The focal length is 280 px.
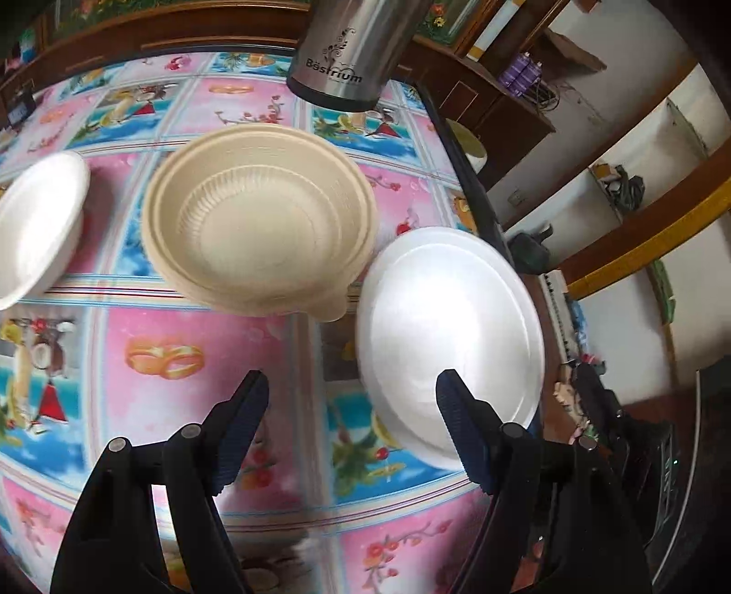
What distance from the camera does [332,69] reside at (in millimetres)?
224

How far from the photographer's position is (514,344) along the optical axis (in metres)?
0.183

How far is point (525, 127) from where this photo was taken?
3.072 ft

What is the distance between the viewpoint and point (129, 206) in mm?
158

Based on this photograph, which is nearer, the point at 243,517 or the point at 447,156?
the point at 243,517

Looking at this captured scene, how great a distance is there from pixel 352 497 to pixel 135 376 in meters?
0.152

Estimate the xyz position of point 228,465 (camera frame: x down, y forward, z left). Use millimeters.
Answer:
(50, 68, 37)

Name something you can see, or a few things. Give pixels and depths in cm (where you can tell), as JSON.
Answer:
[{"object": "table", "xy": [137, 324], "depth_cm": 13.7}, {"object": "steel flask", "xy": [352, 50]}, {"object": "tan bowl", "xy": [261, 220], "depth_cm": 19.1}, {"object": "white bowl", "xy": [450, 338], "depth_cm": 19.8}]

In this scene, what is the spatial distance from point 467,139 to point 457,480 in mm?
1124

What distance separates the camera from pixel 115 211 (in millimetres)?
152

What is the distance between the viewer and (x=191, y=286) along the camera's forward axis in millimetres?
115

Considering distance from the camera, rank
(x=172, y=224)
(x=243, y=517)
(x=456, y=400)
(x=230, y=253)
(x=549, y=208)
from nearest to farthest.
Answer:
(x=456, y=400) < (x=243, y=517) < (x=172, y=224) < (x=230, y=253) < (x=549, y=208)

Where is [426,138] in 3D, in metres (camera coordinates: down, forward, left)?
(-0.207, 0.311, -0.097)

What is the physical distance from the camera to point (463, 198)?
284 millimetres

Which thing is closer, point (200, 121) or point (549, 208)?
point (200, 121)

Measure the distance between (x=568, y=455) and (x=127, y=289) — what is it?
9.24 inches

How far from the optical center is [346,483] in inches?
5.80

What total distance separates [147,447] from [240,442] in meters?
0.032
